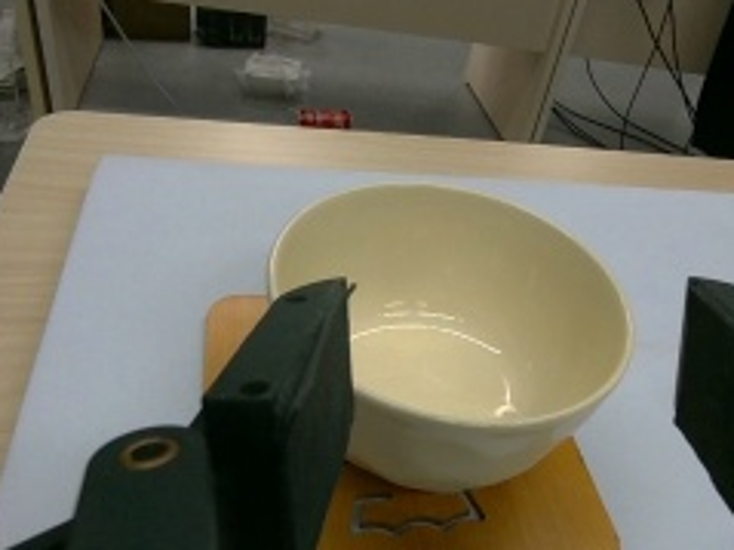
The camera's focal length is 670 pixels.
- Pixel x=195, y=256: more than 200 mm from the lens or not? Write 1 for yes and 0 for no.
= 1
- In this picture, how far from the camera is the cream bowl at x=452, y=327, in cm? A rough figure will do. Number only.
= 28
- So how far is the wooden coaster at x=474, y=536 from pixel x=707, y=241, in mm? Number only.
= 272
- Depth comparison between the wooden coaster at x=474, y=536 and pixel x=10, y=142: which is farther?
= pixel x=10, y=142
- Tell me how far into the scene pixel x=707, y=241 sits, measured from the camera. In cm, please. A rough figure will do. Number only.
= 39
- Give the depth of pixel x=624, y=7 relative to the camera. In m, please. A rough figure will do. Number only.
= 1.62
